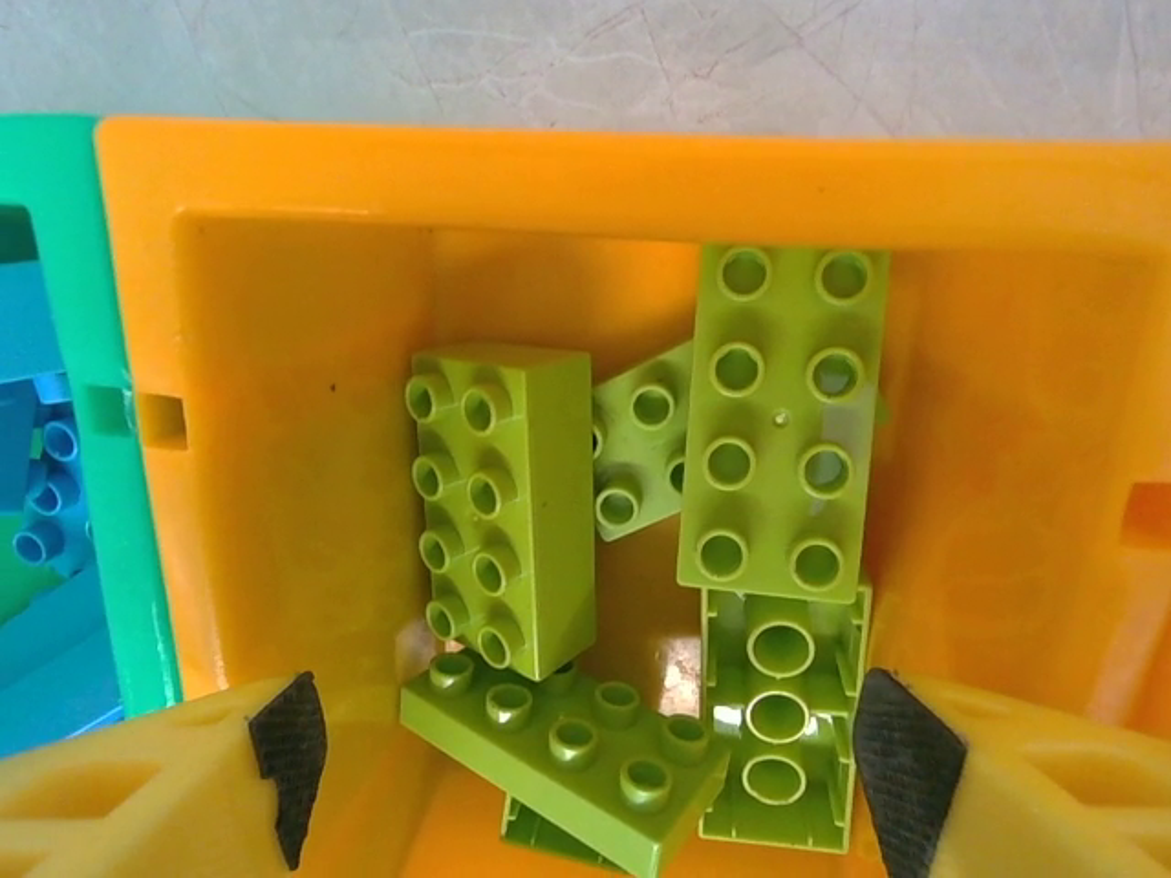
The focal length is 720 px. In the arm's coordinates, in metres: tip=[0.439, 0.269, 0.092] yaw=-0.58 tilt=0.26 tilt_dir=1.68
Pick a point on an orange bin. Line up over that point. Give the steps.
Orange bin: at (290, 256)
Going straight down, the gripper lands at: (636, 533)
Gap right in the picture ≈ -0.044 m
Gap up in the picture ≈ 0.057 m
Picture right, in the arm's axes = (cos(yaw), sin(yaw)) = (cos(-0.58), sin(-0.58)) = (0.836, -0.548)
Picture up, in the arm's axes = (-sin(yaw), cos(yaw)) = (0.548, 0.836)
Move = gap right × picture right + gap up × picture up = -0.044 × (0.836, -0.548) + 0.057 × (0.548, 0.836) = (-0.006, 0.072) m
Target = tip + move = (0.439, 0.269) + (-0.006, 0.072) = (0.433, 0.341) m
Distance to move = √((-0.006)² + 0.072²) = 0.072 m
Lined up before the move (within 0.02 m)? 0.072 ≥ 0.02, so no
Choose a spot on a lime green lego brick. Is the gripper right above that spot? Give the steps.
Lime green lego brick: at (787, 319)
Going straight down, the gripper lands at: (636, 533)
Gap right in the picture ≈ 0.027 m
Gap up in the picture ≈ 0.046 m
Picture right, in the arm's axes = (cos(yaw), sin(yaw)) = (cos(-0.58), sin(-0.58)) = (0.836, -0.548)
Picture up, in the arm's axes = (-sin(yaw), cos(yaw)) = (0.548, 0.836)
Move = gap right × picture right + gap up × picture up = 0.027 × (0.836, -0.548) + 0.046 × (0.548, 0.836) = (0.048, 0.024) m
Target = tip + move = (0.439, 0.269) + (0.048, 0.024) = (0.487, 0.293) m
Distance to move = √(0.048² + 0.024²) = 0.054 m
Lined up (within 0.02 m)? 0.054 ≥ 0.02, so no
